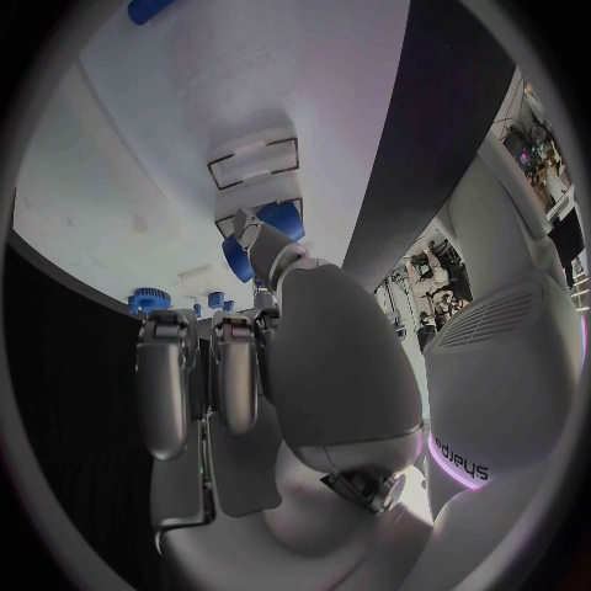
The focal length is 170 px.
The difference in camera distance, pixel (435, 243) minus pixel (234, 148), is one hundred fifty-three centimetres.
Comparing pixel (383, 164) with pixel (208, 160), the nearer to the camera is pixel (208, 160).
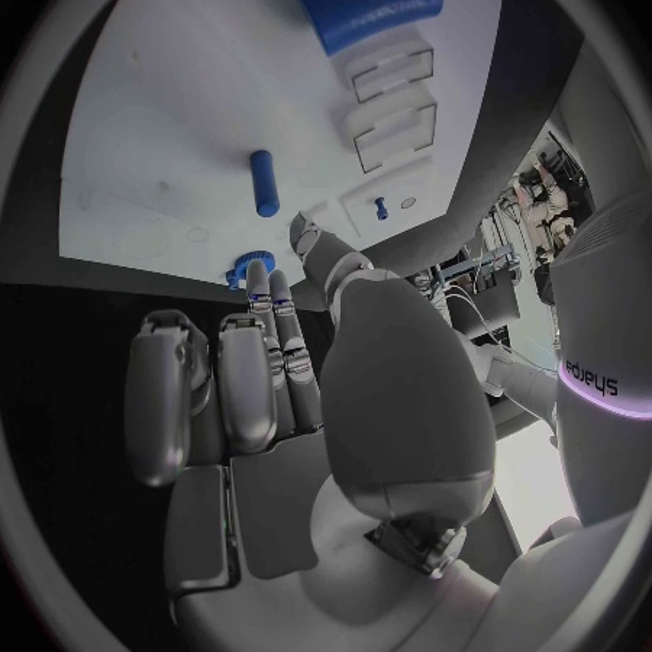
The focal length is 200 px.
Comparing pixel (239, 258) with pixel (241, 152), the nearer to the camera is pixel (241, 152).
